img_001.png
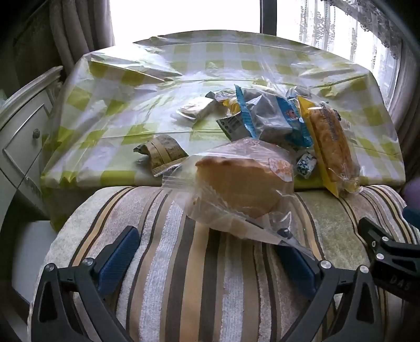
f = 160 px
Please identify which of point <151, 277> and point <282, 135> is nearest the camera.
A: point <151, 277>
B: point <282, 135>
A
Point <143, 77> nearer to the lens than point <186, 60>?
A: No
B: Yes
B
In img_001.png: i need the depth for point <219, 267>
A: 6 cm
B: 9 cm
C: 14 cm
B
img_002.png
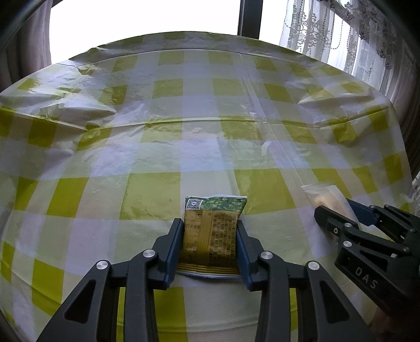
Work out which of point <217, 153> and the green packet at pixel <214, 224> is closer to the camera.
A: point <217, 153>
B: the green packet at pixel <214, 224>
B
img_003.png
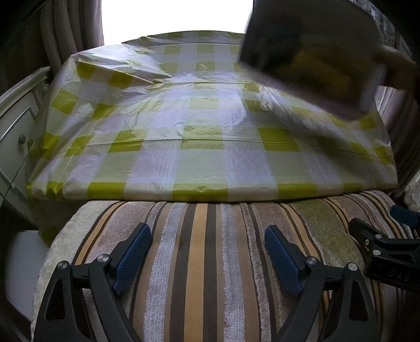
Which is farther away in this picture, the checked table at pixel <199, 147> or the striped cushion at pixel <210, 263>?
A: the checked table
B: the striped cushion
A
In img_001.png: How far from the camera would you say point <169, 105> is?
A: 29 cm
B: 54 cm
A
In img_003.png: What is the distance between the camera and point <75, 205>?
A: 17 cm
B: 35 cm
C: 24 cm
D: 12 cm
A
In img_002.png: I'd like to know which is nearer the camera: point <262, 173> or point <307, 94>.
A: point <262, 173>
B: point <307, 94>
A
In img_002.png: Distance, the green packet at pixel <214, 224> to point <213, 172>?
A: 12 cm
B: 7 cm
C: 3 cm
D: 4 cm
B
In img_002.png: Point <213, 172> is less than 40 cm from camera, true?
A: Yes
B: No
A
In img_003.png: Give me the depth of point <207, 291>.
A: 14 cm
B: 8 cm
B
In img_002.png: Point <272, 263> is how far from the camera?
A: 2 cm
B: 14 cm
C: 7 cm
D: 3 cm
C
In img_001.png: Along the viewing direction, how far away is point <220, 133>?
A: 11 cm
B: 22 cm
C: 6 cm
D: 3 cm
B
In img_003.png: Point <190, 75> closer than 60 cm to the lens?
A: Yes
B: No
A
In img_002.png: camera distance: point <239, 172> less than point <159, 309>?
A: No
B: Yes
A
